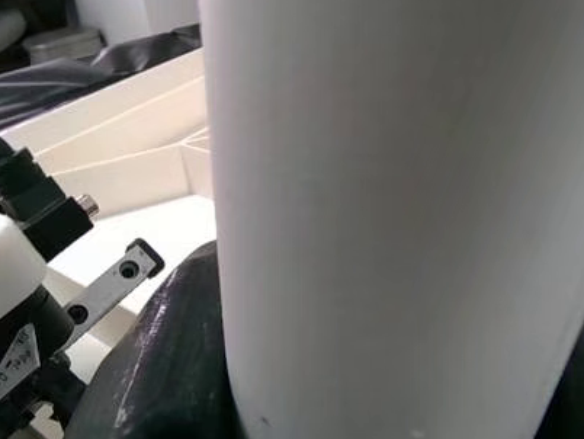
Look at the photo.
**Could you estimate how far the surface at (102, 287) is from the camera?**
20.1 cm

**the depth at the surface at (160, 329)?**
6.3 cm

**The surface at (542, 364) from the surface at (532, 399), distance?**
0.4 cm

**Can you tell if the surface at (532, 399) is more than 3 cm away from the camera? (Y/N)**
Y

**Can you tell how far the surface at (252, 365) is from the camera?**
6.0 cm

**does the surface at (164, 204) exceed 80 cm in distance from the camera
(Y/N)**
N

